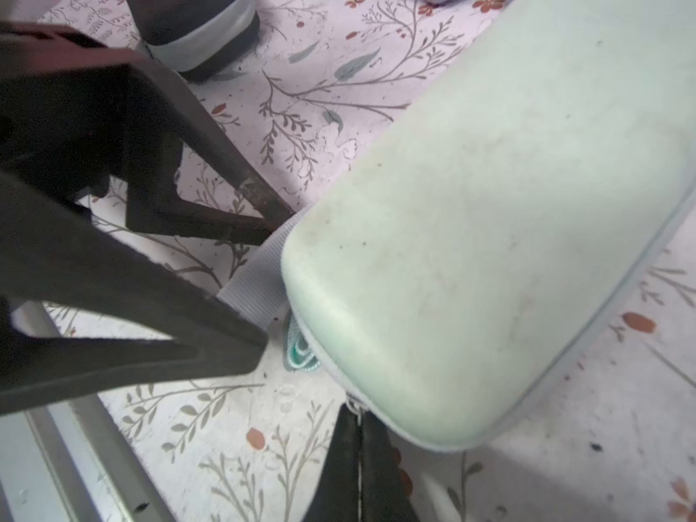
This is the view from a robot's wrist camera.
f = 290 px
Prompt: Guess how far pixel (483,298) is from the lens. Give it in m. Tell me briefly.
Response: Estimated at 0.073m.

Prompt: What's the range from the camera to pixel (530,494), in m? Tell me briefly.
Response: Close to 0.084m.

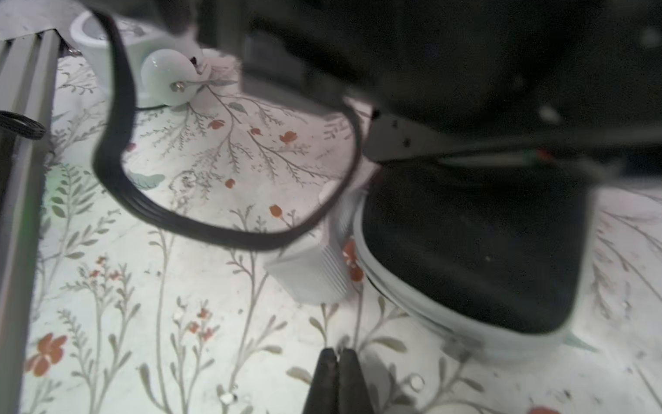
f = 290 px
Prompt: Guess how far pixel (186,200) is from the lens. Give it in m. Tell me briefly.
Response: Estimated at 0.167m.

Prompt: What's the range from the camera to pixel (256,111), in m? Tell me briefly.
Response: Close to 0.219m.

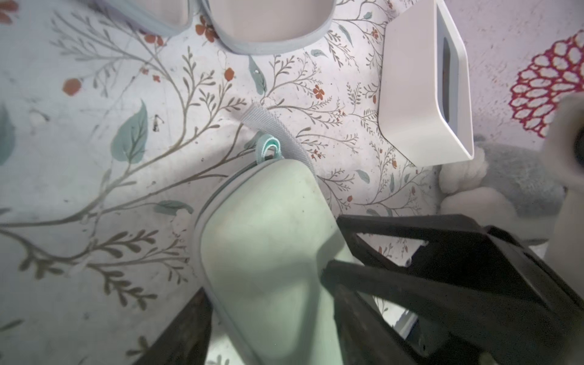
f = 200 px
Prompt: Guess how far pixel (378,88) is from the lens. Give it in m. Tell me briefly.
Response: Estimated at 0.260m.

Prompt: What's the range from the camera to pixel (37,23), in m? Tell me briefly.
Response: Close to 0.089m.

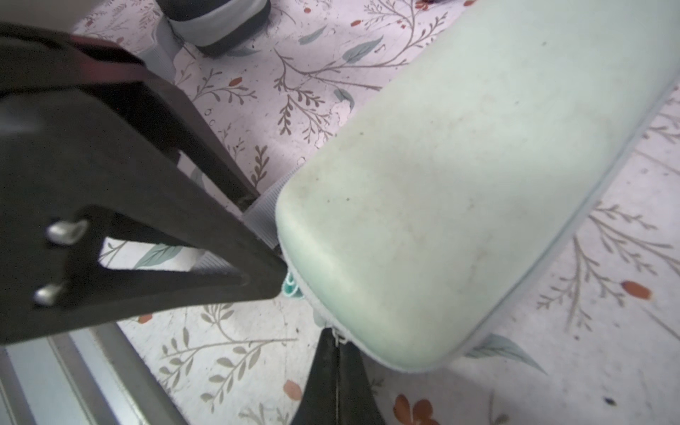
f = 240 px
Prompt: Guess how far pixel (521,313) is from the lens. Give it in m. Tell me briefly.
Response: Estimated at 0.093m.

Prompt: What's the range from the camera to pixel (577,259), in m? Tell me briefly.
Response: Close to 0.096m.

